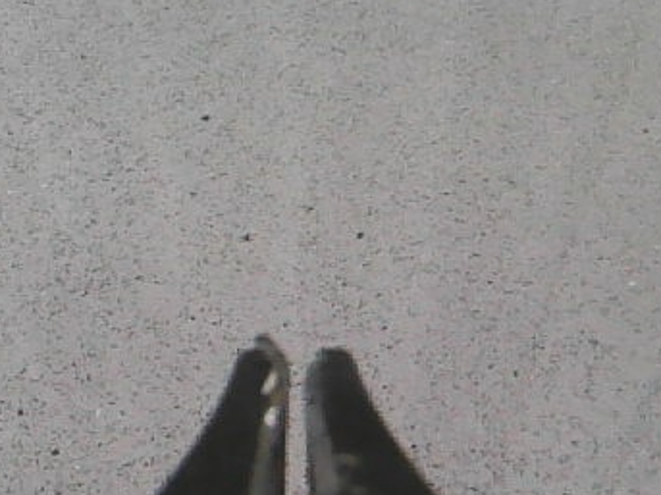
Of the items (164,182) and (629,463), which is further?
(164,182)

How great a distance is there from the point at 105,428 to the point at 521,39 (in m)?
0.342

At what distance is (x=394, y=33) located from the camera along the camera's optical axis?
59.0cm

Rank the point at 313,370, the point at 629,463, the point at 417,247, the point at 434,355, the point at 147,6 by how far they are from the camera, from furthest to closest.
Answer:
1. the point at 147,6
2. the point at 417,247
3. the point at 434,355
4. the point at 629,463
5. the point at 313,370

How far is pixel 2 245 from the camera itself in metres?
0.491

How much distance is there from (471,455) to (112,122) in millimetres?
275

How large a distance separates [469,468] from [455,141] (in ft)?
0.629

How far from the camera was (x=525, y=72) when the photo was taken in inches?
22.43

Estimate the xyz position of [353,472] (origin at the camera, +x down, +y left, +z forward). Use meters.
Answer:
(0.020, -0.002, 0.085)

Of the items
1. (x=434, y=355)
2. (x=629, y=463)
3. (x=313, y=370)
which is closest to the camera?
(x=313, y=370)

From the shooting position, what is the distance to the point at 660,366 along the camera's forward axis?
454 millimetres

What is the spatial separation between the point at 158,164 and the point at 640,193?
0.263 meters

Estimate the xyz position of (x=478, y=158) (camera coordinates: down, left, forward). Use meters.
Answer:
(-0.050, -0.083, 0.528)

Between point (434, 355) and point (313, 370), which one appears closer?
point (313, 370)

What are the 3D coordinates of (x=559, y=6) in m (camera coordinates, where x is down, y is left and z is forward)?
(-0.155, -0.148, 0.605)

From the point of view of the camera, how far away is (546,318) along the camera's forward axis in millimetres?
469

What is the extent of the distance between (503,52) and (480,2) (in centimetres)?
4.9

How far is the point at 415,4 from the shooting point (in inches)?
23.89

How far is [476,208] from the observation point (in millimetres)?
509

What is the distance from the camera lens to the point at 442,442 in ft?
1.416

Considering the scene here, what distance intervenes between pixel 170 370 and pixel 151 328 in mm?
26

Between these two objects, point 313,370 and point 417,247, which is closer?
point 313,370

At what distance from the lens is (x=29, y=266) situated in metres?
0.483
